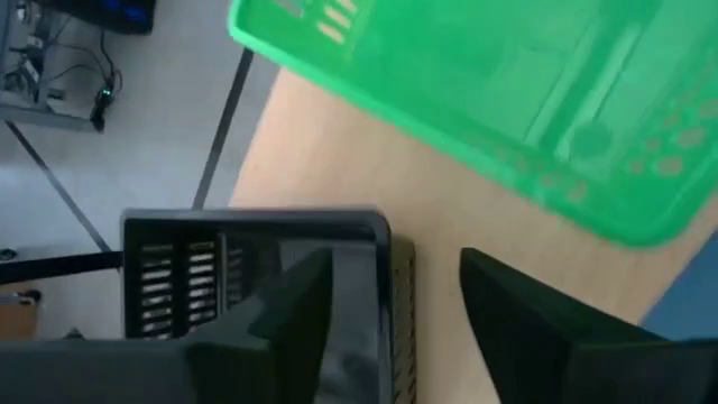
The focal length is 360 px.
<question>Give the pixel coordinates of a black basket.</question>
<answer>(202,269)</answer>
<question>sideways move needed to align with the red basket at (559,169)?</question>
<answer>no red basket visible</answer>
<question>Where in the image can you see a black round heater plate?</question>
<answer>not in the image</answer>
